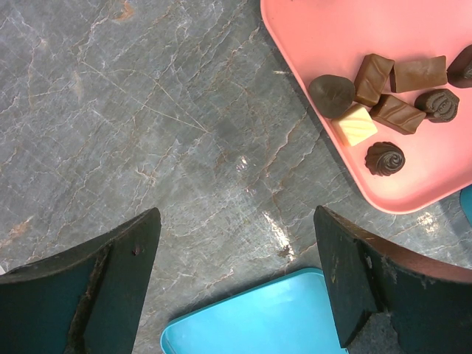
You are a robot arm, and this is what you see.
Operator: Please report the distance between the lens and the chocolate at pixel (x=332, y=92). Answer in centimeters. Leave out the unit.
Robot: 21.4
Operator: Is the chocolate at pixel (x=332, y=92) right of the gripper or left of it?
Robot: right
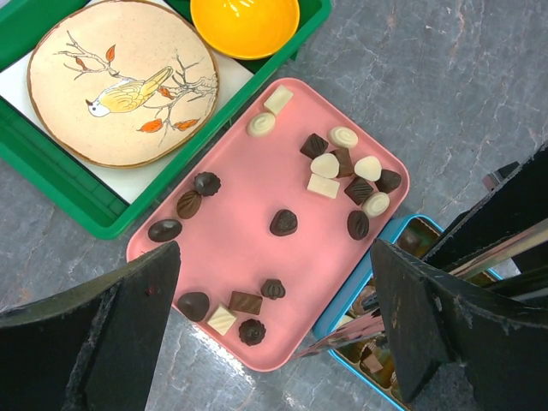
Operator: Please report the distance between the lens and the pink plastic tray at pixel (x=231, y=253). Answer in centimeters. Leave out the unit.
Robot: 39.1
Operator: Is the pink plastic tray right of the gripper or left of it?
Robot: left
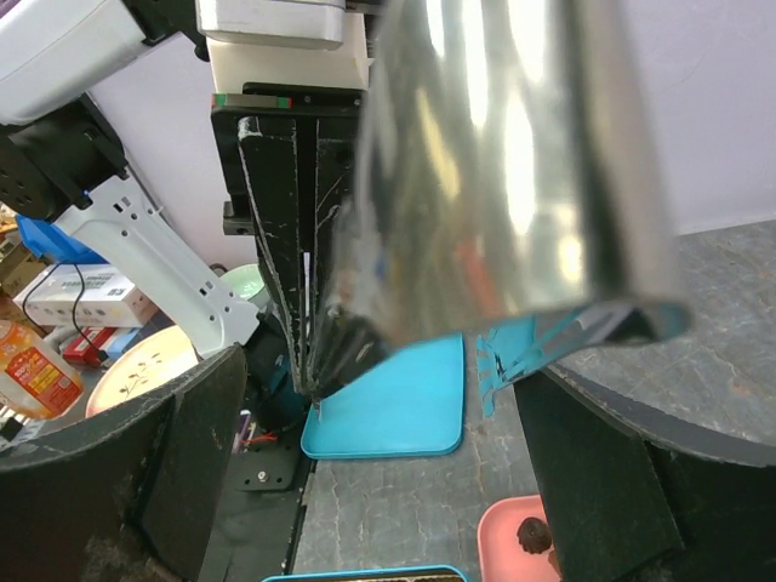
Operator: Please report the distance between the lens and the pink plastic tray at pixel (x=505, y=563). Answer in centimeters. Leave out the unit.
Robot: 39.8
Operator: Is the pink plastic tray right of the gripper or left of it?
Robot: right
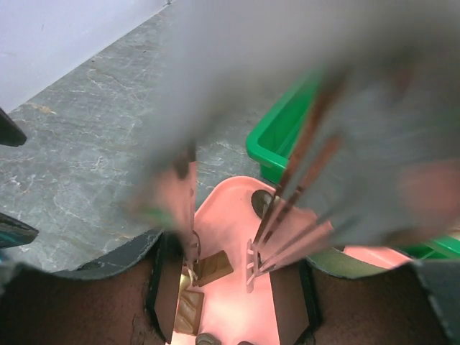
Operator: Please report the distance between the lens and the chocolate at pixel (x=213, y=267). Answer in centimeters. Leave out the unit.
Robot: 25.8
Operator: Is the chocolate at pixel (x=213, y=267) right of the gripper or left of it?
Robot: left
